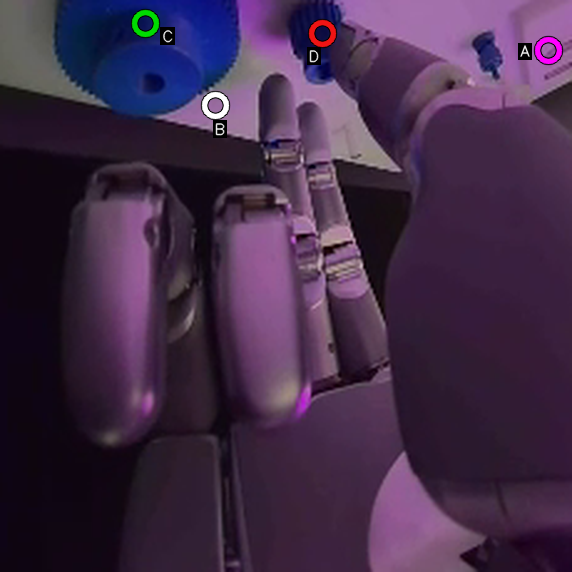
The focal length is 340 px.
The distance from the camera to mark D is 0.101 m.
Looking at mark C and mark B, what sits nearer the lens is mark C.
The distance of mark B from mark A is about 0.199 m.
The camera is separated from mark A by 0.137 m.
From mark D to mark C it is 0.058 m.
